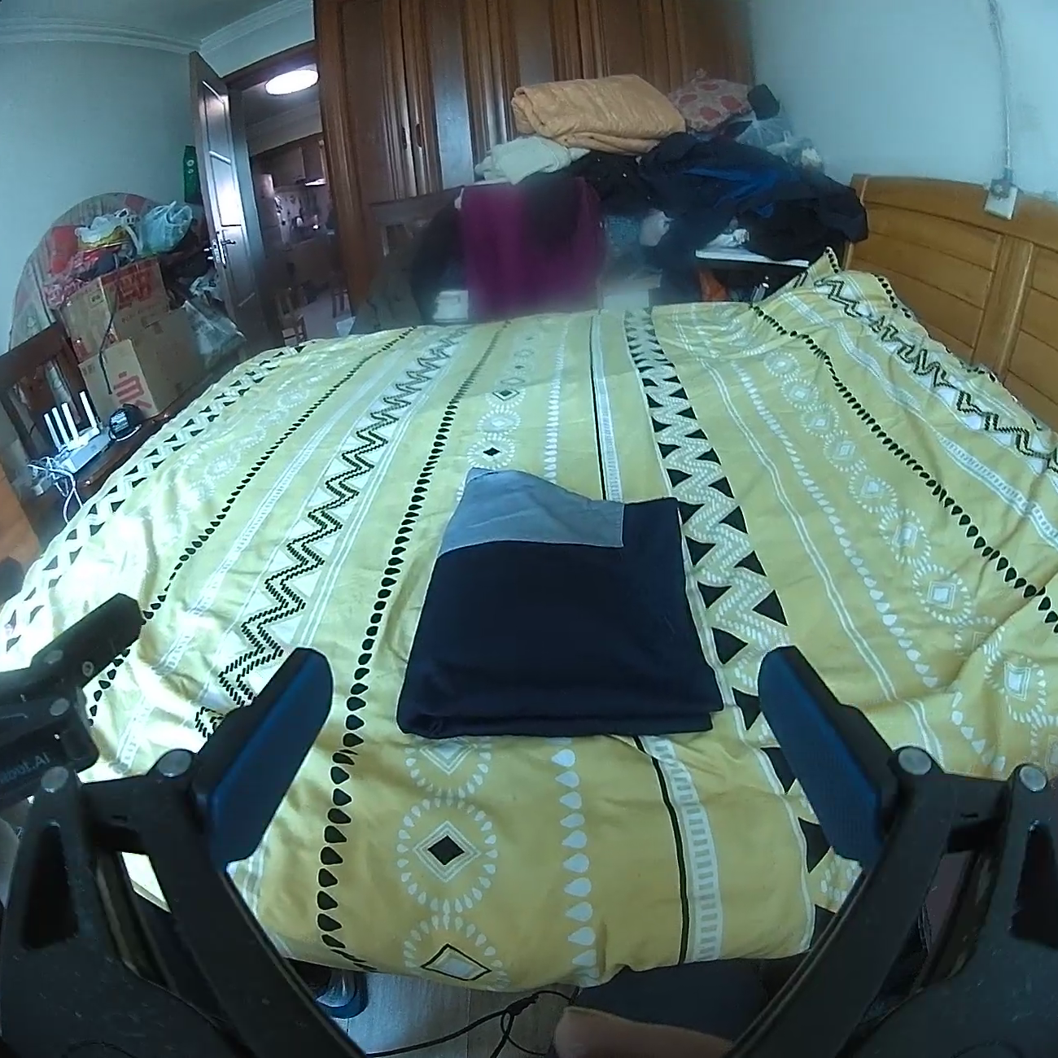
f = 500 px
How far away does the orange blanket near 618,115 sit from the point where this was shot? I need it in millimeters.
1401 millimeters
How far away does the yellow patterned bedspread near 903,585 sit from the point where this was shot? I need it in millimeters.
486 millimeters
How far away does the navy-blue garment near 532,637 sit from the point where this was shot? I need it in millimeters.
450 millimeters
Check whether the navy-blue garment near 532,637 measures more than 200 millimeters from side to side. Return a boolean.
True
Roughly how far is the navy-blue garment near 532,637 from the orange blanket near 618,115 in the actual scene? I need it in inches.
76.9 inches
